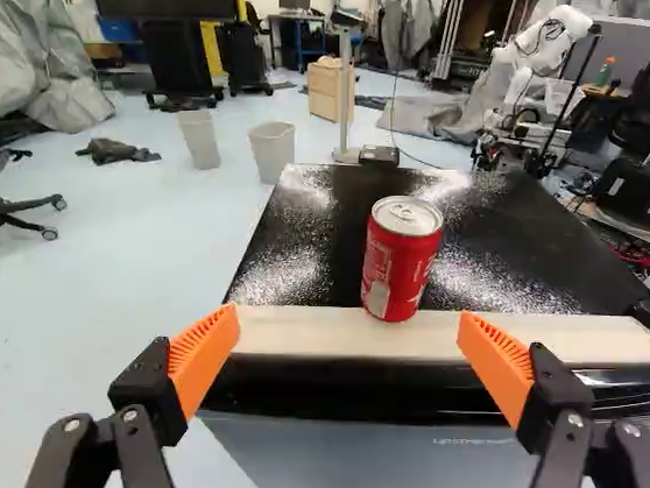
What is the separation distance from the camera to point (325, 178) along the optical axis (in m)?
0.489

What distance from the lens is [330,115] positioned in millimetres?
3477

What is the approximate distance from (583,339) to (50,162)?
351.7 cm

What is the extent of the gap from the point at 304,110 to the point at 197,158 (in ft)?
6.772

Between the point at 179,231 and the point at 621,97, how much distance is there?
314.5cm

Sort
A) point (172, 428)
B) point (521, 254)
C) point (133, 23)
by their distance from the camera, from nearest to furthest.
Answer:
point (172, 428)
point (521, 254)
point (133, 23)

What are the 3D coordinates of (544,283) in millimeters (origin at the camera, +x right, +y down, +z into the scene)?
(245, 44, 287)

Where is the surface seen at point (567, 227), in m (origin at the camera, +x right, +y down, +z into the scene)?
(0.349, -0.024, 0.369)

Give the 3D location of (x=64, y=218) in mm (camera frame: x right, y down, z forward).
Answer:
(-1605, -156, 1848)

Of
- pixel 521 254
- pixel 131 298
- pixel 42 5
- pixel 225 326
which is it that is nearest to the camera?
pixel 225 326

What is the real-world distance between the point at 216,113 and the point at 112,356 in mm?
3423

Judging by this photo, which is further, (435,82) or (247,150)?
(435,82)

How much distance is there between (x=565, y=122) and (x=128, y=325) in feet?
9.053

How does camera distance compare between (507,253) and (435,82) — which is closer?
(507,253)

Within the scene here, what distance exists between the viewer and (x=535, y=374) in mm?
110

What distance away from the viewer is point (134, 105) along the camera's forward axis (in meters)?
4.033

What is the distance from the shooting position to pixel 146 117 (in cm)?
357.7

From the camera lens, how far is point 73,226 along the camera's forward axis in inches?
70.05

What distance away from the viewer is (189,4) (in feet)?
9.854

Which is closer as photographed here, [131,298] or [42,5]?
[131,298]

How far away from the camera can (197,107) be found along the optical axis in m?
3.811

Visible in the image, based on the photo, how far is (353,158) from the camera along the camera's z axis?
2488mm

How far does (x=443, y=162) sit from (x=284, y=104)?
267.0cm
